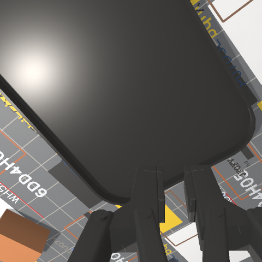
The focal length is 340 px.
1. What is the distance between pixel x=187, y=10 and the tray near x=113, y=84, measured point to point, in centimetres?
11.6 cm.
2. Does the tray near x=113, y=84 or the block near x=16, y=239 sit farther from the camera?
The block.
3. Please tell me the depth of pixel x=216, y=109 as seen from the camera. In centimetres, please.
40.4 cm.
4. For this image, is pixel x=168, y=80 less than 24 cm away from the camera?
No.
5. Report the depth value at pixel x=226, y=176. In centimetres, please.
45.3 cm.
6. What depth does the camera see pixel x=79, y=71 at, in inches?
15.5 in.
